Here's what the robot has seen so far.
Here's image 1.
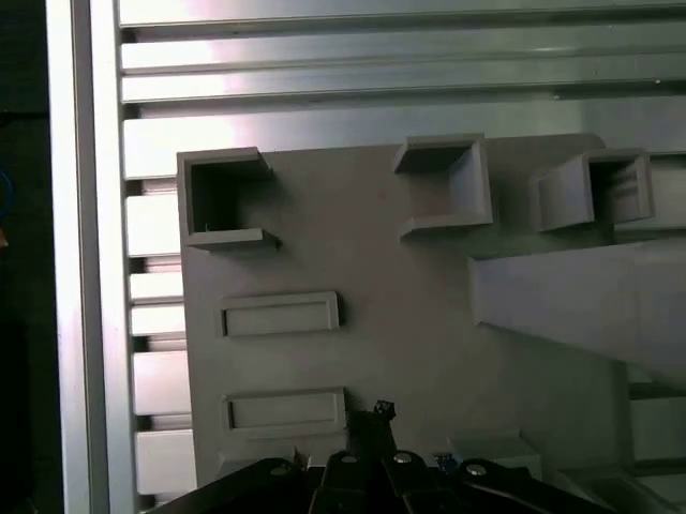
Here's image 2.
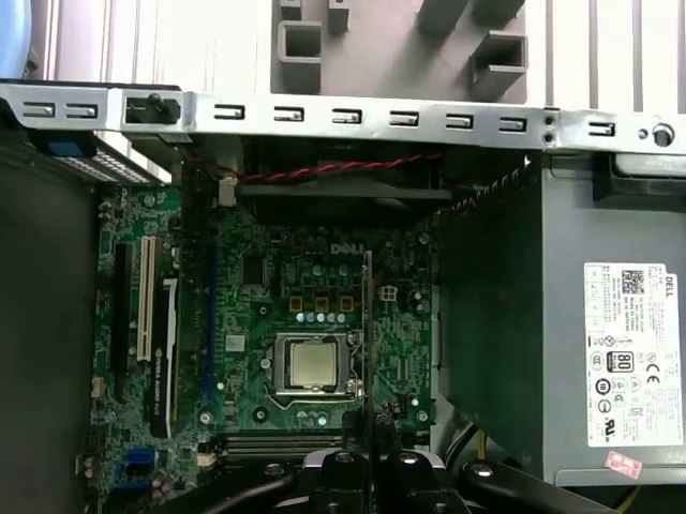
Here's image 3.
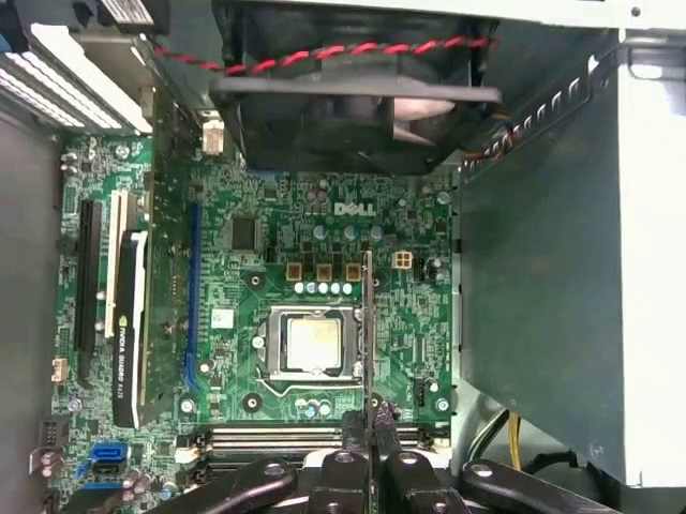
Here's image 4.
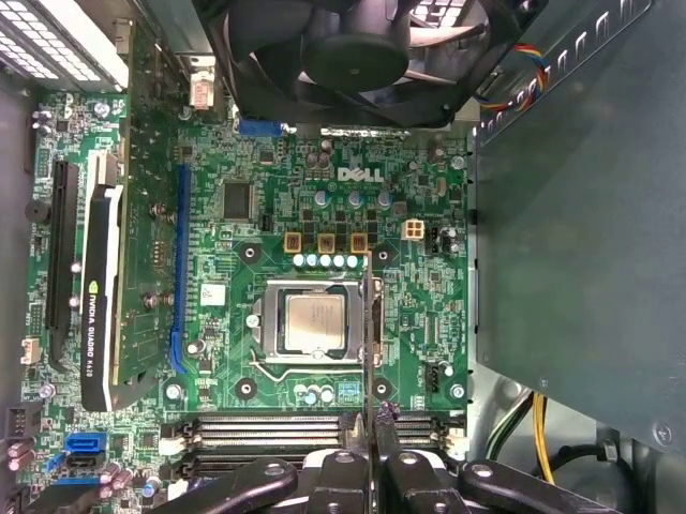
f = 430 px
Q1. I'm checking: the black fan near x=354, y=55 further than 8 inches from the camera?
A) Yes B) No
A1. B) No

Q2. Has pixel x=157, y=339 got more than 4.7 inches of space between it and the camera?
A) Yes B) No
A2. A) Yes

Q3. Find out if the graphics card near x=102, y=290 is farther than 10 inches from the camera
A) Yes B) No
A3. B) No

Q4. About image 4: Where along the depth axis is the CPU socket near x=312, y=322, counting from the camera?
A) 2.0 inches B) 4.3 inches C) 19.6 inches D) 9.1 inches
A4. D) 9.1 inches

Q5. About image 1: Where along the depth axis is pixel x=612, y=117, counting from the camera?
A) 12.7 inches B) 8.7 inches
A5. B) 8.7 inches

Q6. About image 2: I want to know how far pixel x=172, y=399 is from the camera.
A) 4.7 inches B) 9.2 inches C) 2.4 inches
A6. B) 9.2 inches

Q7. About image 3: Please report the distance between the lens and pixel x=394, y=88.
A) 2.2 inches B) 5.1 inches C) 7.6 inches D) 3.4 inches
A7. B) 5.1 inches

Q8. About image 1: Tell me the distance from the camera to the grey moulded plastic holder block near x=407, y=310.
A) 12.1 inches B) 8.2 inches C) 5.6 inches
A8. B) 8.2 inches

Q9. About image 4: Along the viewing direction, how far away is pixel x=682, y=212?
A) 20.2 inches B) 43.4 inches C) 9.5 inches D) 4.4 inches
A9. D) 4.4 inches

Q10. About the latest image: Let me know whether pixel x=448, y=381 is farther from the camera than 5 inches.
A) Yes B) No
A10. A) Yes

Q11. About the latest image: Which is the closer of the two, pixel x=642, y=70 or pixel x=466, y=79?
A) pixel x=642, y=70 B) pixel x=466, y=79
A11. A) pixel x=642, y=70

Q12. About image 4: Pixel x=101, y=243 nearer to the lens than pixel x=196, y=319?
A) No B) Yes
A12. B) Yes

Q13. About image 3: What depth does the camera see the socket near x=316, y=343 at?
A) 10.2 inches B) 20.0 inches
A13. A) 10.2 inches

